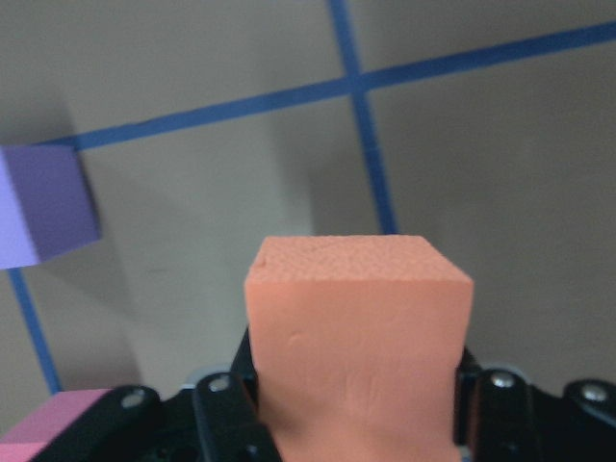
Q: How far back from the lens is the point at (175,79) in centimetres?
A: Around 25.6 cm.
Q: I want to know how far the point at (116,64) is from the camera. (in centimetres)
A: The depth is 25.8 cm.
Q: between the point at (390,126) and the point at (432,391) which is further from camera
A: Farther: the point at (390,126)
